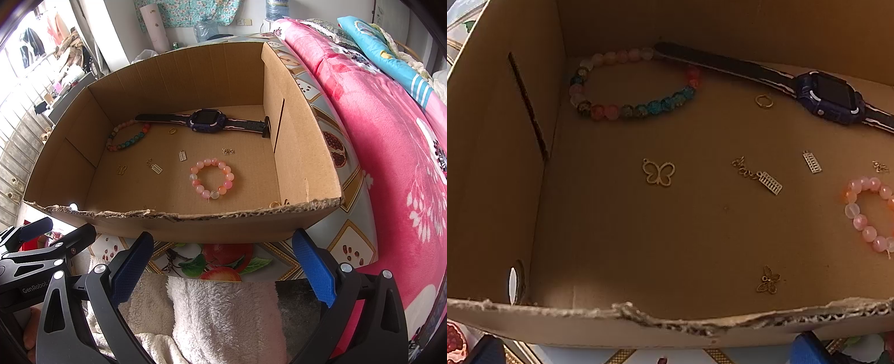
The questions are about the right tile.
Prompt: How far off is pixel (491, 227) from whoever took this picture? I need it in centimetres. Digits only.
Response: 12.6

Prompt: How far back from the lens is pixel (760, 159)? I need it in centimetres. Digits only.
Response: 22.4

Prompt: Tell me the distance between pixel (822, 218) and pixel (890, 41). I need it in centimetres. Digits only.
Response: 17.4

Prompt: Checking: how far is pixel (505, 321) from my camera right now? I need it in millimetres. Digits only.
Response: 75

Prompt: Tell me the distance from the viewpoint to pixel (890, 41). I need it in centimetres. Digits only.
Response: 24.4

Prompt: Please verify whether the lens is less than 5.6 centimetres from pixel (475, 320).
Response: No.

